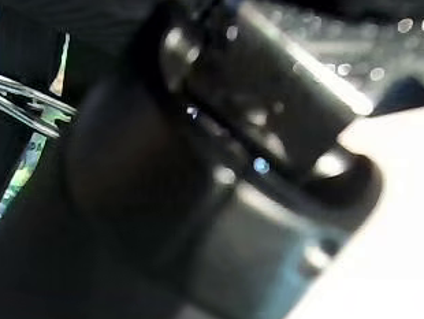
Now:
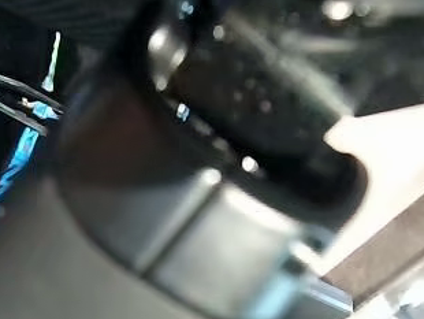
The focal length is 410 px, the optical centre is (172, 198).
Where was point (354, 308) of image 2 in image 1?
out of view
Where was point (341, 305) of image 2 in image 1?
out of view
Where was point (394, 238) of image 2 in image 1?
out of view
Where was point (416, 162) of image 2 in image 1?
out of view
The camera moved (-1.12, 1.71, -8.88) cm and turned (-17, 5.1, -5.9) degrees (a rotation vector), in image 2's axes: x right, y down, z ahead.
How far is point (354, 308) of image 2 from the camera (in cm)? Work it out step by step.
Same point in image 1: out of view, so can't triangulate
Estimated depth: about 114.5 cm
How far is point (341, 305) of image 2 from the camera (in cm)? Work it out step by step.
Same point in image 1: out of view, so can't triangulate
Estimated depth: about 109.3 cm
